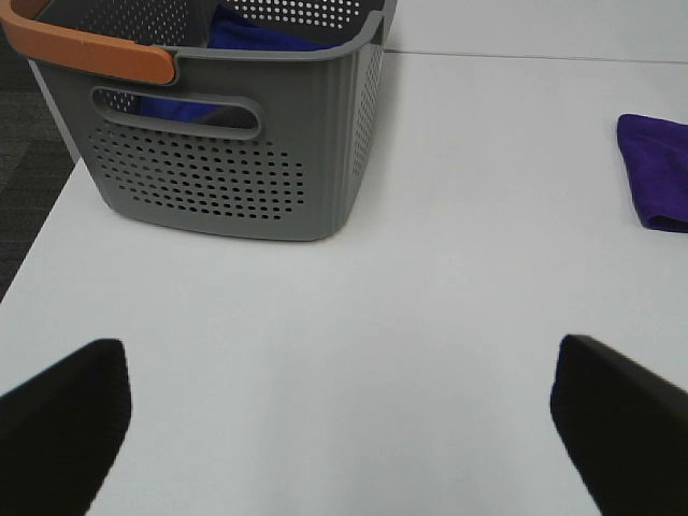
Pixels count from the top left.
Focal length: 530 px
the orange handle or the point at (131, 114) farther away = point at (131, 114)
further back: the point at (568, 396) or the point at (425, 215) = point at (425, 215)
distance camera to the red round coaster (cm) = can't see any red round coaster
